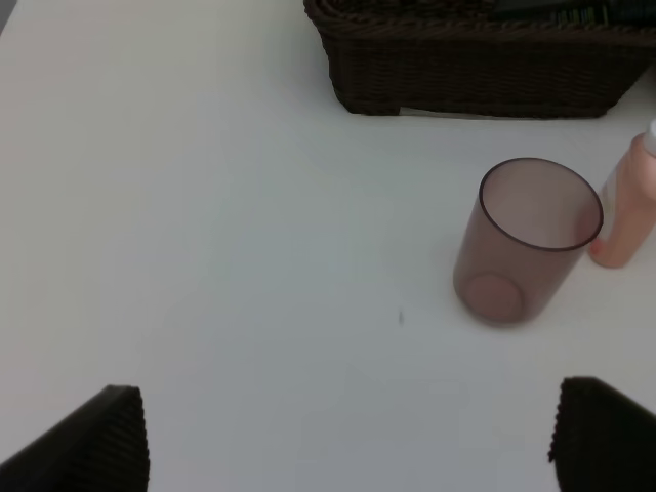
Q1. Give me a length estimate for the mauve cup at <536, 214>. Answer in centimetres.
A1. 11.3 cm, roughly.

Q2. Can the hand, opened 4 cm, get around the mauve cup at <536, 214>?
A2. no

